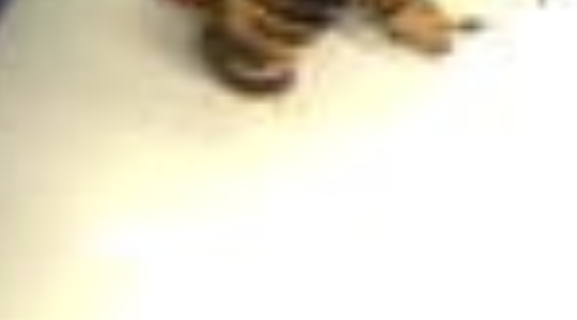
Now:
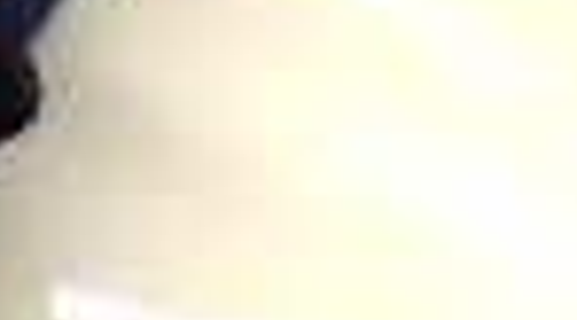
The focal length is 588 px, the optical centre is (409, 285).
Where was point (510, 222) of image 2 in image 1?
[575, 145]
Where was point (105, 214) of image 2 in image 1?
[140, 134]
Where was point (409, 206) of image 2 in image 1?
[468, 125]
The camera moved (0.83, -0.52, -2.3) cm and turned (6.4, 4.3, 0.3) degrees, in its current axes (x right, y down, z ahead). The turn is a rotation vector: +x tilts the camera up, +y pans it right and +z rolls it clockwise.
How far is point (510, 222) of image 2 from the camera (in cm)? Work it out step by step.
Same point in image 1: (575, 145)
Lens distortion: too large to triangulate
Depth by eye ≈ 39.4 cm
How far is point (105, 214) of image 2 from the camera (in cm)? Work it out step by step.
Same point in image 1: (140, 134)
Lens distortion: too large to triangulate
Depth by eye ≈ 25.9 cm
